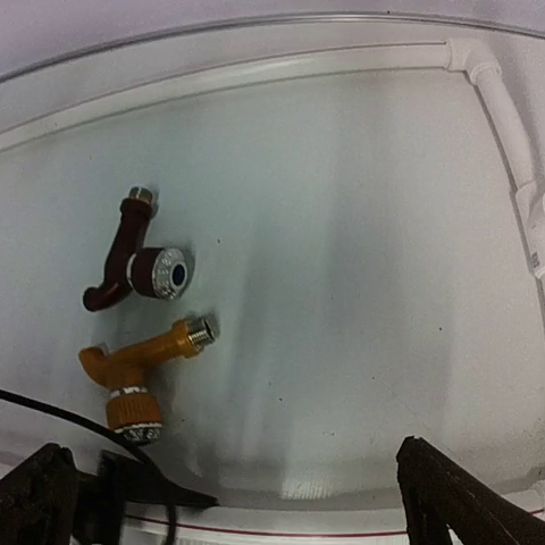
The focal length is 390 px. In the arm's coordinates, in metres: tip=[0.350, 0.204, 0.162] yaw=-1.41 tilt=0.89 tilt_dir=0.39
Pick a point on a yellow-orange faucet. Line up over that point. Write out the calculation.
Yellow-orange faucet: at (119, 371)
Where the gripper would land: (302, 442)
Offset right in the image ≈ -0.129 m
Offset up in the image ≈ 0.050 m
Image right, in the arm's axes = (cos(yaw), sin(yaw)) = (cos(-1.41), sin(-1.41)) = (0.160, -0.987)
Image up, in the arm's axes = (-sin(yaw), cos(yaw)) = (0.987, 0.160)
Move = offset right × image right + offset up × image up = -0.129 × (0.160, -0.987) + 0.050 × (0.987, 0.160) = (0.029, 0.135) m
Target = tip + move = (0.350, 0.204) + (0.029, 0.135) = (0.379, 0.339) m
Length of the move = √(0.029² + 0.135²) = 0.138 m
Lined up before the move (within 0.02 m)? 0.138 ≥ 0.02, so no
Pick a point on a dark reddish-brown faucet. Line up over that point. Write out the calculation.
Dark reddish-brown faucet: at (154, 273)
Where the gripper would land: (302, 442)
Offset right in the image ≈ -0.094 m
Offset up in the image ≈ 0.116 m
Image right, in the arm's axes = (cos(yaw), sin(yaw)) = (cos(-1.41), sin(-1.41)) = (0.160, -0.987)
Image up, in the arm's axes = (-sin(yaw), cos(yaw)) = (0.987, 0.160)
Move = offset right × image right + offset up × image up = -0.094 × (0.160, -0.987) + 0.116 × (0.987, 0.160) = (0.099, 0.111) m
Target = tip + move = (0.350, 0.204) + (0.099, 0.111) = (0.449, 0.315) m
Length of the move = √(0.099² + 0.111²) = 0.149 m
Lined up before the move (within 0.02 m)? 0.149 ≥ 0.02, so no
